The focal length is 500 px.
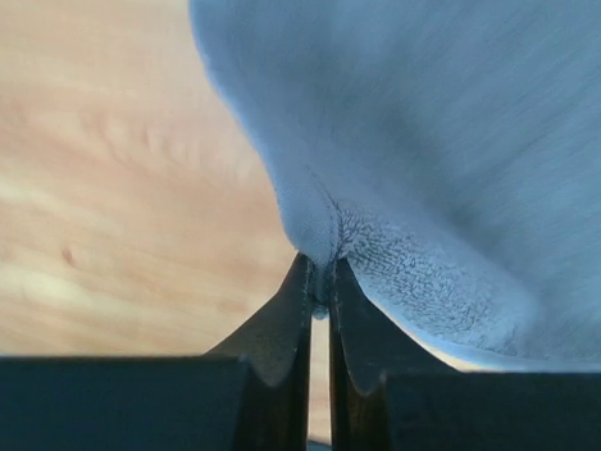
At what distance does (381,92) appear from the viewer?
22.4 centimetres

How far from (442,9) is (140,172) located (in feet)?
0.534

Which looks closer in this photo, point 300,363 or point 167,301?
point 300,363

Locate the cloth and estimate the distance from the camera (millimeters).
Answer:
(485,82), 214 millimeters

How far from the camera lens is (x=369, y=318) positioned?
0.097 metres

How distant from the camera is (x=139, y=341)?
307mm

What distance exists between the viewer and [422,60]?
214 mm

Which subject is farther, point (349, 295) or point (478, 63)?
point (478, 63)

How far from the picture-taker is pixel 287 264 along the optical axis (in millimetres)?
268

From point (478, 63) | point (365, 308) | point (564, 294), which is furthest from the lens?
point (564, 294)

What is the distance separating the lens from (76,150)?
25.5cm

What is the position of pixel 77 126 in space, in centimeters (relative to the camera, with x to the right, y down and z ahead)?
(-11.0, -4.9, 24.8)

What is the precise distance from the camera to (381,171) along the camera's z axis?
0.780ft

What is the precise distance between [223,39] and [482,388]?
21.7 cm

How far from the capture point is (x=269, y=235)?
0.860 feet

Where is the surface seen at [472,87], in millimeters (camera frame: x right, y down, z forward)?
(76, -61, 216)

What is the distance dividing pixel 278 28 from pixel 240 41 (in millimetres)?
19

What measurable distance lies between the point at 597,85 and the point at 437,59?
71mm
